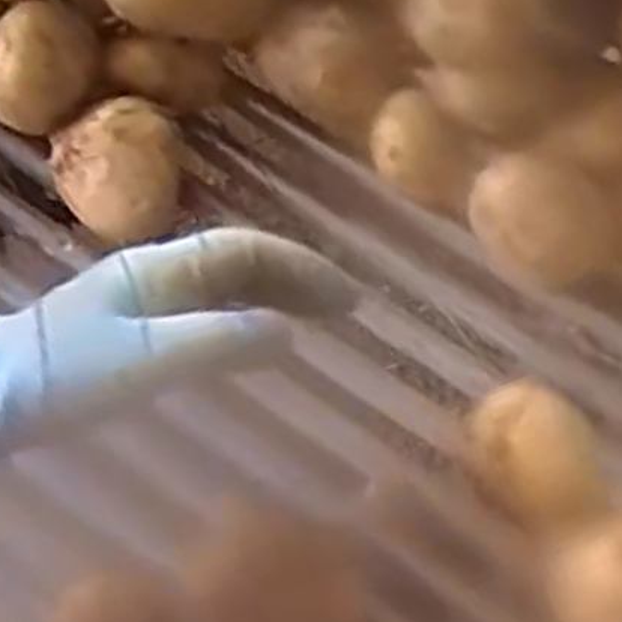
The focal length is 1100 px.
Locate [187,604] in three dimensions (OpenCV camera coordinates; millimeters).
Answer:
(-58, 139, 525)

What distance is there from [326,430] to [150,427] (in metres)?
0.085

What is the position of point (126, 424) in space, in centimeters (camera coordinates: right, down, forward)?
(-8.2, 5.1, 50.6)

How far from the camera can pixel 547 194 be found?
520 millimetres

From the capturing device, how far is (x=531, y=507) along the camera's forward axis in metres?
0.468

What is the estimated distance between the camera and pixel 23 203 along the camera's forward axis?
0.600 metres

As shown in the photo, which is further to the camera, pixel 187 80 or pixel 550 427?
pixel 187 80

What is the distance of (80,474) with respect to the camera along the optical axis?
51.2 cm

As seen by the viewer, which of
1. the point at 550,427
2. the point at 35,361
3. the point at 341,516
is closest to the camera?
the point at 35,361

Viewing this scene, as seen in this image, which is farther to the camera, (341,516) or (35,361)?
(341,516)

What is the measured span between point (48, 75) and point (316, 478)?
0.234 m

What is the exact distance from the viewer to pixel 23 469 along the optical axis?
1.658 feet

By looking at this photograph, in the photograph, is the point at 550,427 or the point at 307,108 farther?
the point at 307,108

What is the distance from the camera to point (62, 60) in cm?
55.3

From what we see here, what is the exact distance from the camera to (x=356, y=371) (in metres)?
0.558

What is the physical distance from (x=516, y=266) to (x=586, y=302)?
0.041 metres

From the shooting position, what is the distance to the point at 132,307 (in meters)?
0.406

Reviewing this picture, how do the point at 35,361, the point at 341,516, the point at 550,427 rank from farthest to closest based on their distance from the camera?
the point at 341,516 > the point at 550,427 > the point at 35,361

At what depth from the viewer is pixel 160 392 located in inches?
19.82

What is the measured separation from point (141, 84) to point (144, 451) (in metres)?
0.184

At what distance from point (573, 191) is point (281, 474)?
0.193 metres

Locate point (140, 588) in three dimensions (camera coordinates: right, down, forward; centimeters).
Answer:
(-7.9, 13.0, 52.5)

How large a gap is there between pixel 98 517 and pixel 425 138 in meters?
0.240
